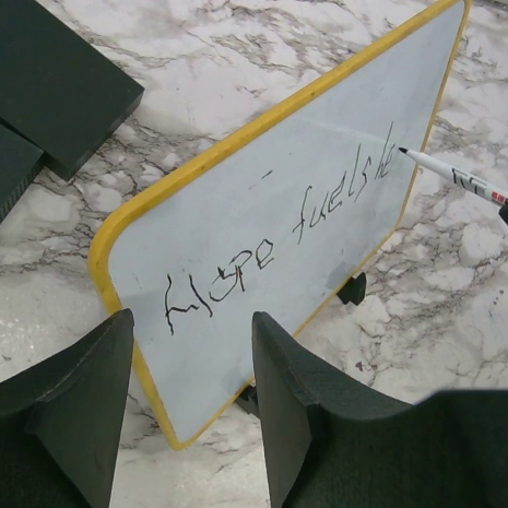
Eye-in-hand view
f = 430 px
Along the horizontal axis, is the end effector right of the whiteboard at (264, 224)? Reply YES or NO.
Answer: NO.
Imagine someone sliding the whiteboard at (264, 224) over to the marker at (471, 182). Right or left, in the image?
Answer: Right.
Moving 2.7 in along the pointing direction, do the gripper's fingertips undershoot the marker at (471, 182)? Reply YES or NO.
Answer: YES.
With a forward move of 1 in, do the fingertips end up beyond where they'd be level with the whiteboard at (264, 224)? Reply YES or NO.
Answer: NO.
